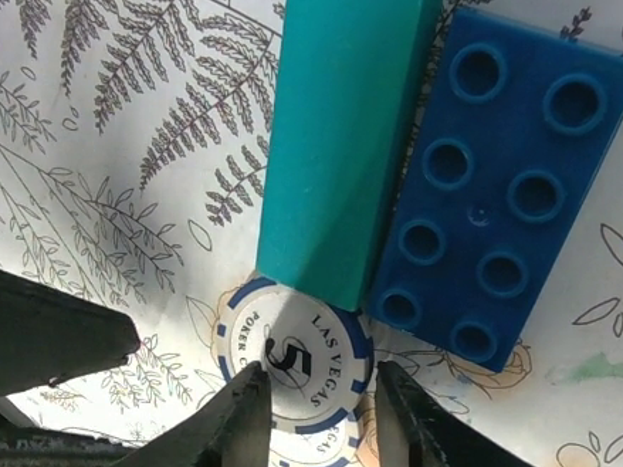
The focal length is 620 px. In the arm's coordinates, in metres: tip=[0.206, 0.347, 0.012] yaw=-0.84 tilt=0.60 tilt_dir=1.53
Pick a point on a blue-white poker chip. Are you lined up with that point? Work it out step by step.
Blue-white poker chip: at (281, 328)
Spot straight below the gripper: (323, 371)
Offset right in the image ≈ -0.010 m
Offset up in the image ≈ 0.012 m
Image right, in the arm's axes = (cos(yaw), sin(yaw)) = (cos(-0.84), sin(-0.84)) = (0.667, -0.745)
Image up, in the arm's axes = (-sin(yaw), cos(yaw)) = (0.745, 0.667)
Move = offset right × image right + offset up × image up = -0.010 × (0.667, -0.745) + 0.012 × (0.745, 0.667) = (0.002, 0.015) m
Target = tip + move = (0.206, 0.347) + (0.002, 0.015) = (0.208, 0.362) m
Distance to move = √(0.002² + 0.015²) = 0.015 m
Lined up (within 0.02 m)? 0.015 < 0.02, so yes
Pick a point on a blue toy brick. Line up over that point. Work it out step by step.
Blue toy brick: at (531, 94)
Spot straight below the gripper: (323, 371)
Offset right in the image ≈ 0.040 m
Offset up in the image ≈ 0.067 m
Image right, in the arm's axes = (cos(yaw), sin(yaw)) = (cos(-0.84), sin(-0.84)) = (0.667, -0.745)
Image up, in the arm's axes = (-sin(yaw), cos(yaw)) = (0.745, 0.667)
Move = offset right × image right + offset up × image up = 0.040 × (0.667, -0.745) + 0.067 × (0.745, 0.667) = (0.077, 0.015) m
Target = tip + move = (0.206, 0.347) + (0.077, 0.015) = (0.283, 0.362) m
Distance to move = √(0.077² + 0.015²) = 0.078 m
Lined up before the move (within 0.02 m)? 0.078 ≥ 0.02, so no
